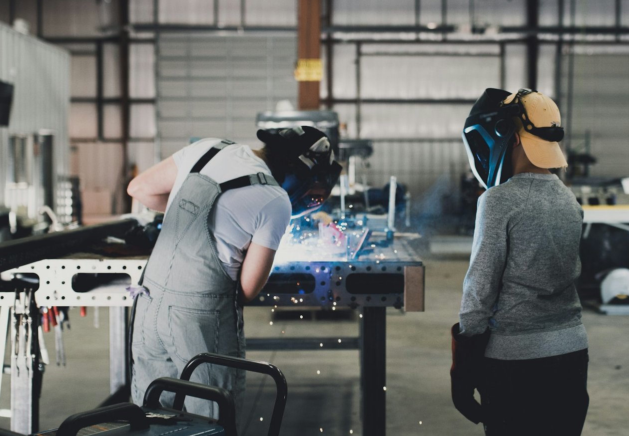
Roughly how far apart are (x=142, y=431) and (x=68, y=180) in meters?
13.8

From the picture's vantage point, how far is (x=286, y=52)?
17509mm

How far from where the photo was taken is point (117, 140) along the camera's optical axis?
690 inches

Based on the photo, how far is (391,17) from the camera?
57.5 feet

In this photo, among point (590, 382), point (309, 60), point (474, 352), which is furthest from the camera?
point (309, 60)

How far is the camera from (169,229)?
229 cm

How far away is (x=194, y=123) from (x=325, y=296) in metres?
15.4

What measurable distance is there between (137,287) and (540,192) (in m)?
1.56

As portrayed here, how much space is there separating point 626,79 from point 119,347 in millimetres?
16859

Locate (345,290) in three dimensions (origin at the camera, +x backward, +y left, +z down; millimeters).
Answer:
(-2766, -125, 287)

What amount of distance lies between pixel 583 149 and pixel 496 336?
666 inches

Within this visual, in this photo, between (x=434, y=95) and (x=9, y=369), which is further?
(x=434, y=95)

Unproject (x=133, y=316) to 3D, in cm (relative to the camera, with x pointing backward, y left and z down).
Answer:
(-240, 63, 34)

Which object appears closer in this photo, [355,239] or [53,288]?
[53,288]

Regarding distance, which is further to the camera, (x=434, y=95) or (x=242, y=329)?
(x=434, y=95)

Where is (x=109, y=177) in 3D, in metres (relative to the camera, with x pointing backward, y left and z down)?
(-17.57, 5.24, -1.03)

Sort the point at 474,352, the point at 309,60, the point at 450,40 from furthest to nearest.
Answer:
1. the point at 450,40
2. the point at 309,60
3. the point at 474,352

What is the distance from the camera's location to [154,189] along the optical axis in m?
2.60

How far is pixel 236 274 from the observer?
2370 mm

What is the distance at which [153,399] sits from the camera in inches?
67.0

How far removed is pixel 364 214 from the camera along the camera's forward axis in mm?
5126

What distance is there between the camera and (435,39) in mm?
17410

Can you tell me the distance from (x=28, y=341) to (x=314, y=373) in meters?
2.78
